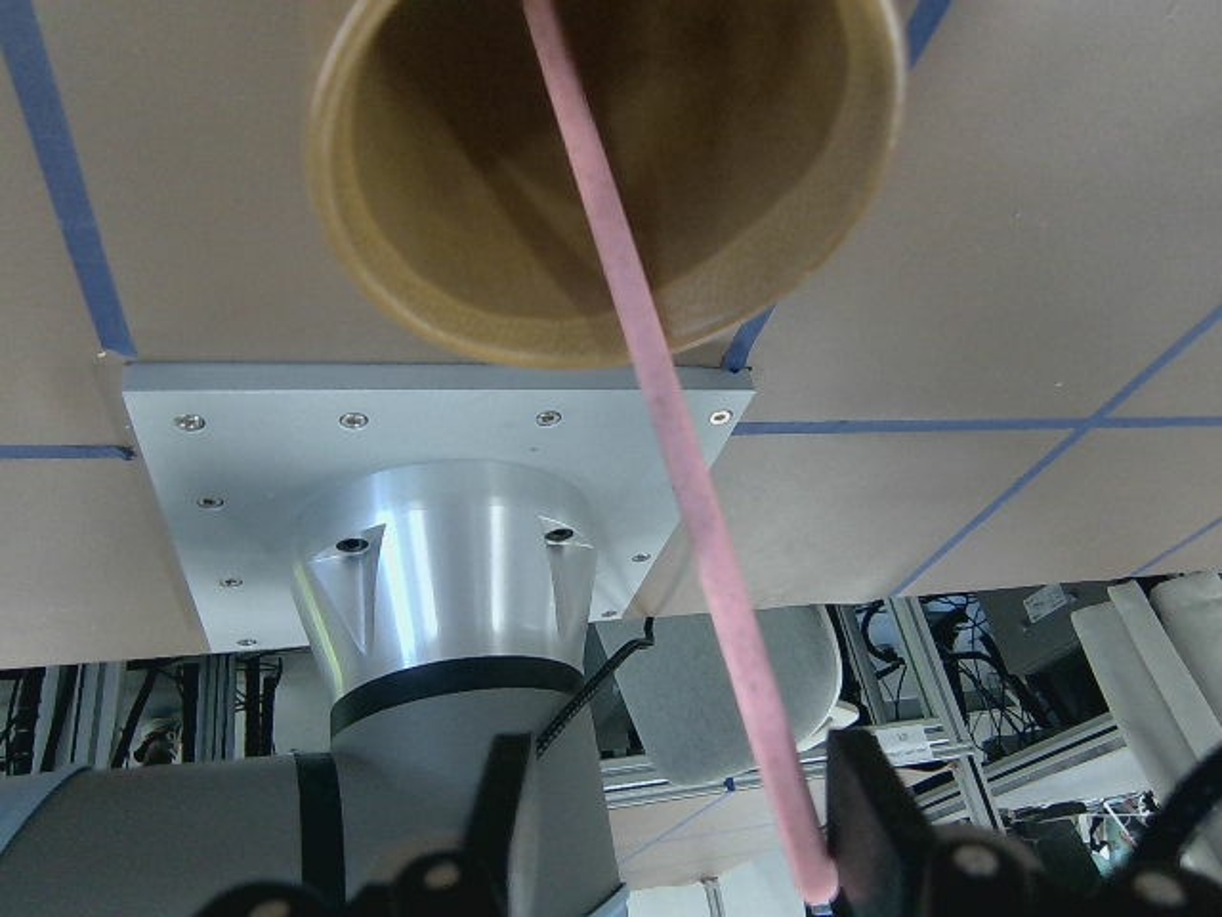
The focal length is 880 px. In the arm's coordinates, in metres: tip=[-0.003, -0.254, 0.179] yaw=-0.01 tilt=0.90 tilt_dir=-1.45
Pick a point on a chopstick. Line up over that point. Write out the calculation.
Chopstick: at (650, 381)
Where the gripper would land: (543, 133)
Error right in the picture ≈ 0.002 m
Error up in the picture ≈ 0.054 m (measured in the arm's xy plane; from this camera angle, the point appears below the landing spot)
Picture right, in the arm's axes = (cos(yaw), sin(yaw)) = (cos(-0.01), sin(-0.01)) = (1.000, -0.010)
Picture up, in the arm's axes = (-sin(yaw), cos(yaw)) = (0.010, 1.000)
Move = error right * picture right + error up * picture up = 0.002 * (1.000, -0.010) + 0.054 * (0.010, 1.000) = (0.003, 0.054) m
New position = tip + move = (-0.003, -0.254) + (0.003, 0.054) = (0.000, -0.200) m
Distance to move = sqrt(0.003^2 + 0.054^2) = 0.054 m
Lined up to begin with (within 0.02 m)? 0.054 >= 0.02, so no
